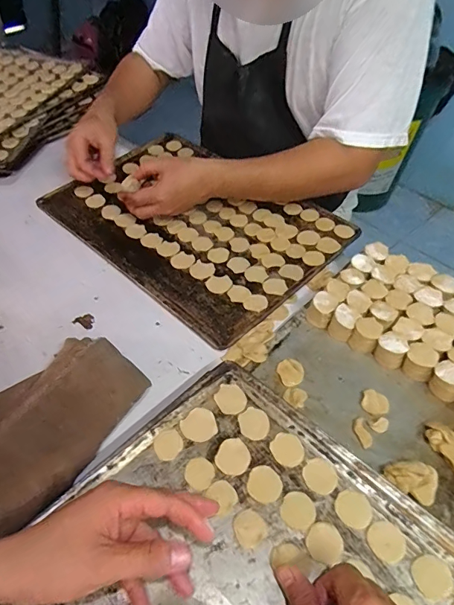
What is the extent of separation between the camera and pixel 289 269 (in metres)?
0.637

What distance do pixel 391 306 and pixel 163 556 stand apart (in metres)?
0.417

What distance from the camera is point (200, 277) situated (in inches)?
24.53

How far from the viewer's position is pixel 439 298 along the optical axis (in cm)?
57.6

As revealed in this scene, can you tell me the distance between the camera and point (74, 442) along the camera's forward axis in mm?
415

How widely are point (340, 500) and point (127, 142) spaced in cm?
75.8

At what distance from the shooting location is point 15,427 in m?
0.412

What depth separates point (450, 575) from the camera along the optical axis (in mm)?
351

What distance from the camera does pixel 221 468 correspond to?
0.400 metres

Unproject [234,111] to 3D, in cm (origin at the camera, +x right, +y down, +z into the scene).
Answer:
(0.7, -32.3, 74.5)

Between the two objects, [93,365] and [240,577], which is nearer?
[240,577]

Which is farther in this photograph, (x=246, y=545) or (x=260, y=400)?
(x=260, y=400)

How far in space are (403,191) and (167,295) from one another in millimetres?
2038

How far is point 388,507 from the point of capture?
15.22 inches

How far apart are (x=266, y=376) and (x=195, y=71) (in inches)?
24.51

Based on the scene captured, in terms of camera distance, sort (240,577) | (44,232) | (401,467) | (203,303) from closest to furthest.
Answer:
(240,577) → (401,467) → (203,303) → (44,232)

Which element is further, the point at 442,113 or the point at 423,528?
the point at 442,113

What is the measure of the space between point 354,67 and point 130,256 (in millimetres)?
416

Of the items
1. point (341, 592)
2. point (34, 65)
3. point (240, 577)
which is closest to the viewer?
point (341, 592)

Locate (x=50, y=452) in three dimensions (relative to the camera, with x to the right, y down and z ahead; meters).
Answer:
(-0.183, 0.156, 0.404)

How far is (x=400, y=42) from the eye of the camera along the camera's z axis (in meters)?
0.621

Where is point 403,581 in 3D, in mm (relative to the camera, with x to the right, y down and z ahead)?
(145, 234, 351)

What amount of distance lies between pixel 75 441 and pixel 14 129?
2.096ft
